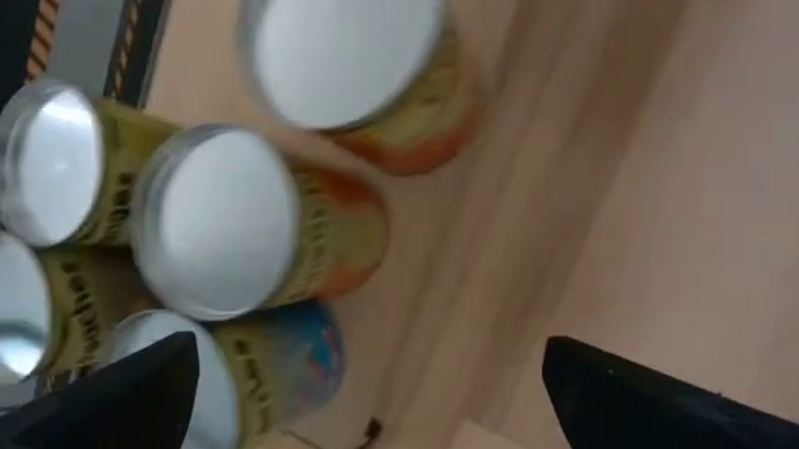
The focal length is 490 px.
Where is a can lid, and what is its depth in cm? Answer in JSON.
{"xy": [46, 142], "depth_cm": 19.4}
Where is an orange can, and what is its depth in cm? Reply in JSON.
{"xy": [359, 66], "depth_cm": 15.6}
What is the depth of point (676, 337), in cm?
23.2
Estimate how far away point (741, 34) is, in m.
0.217
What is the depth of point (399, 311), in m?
0.281
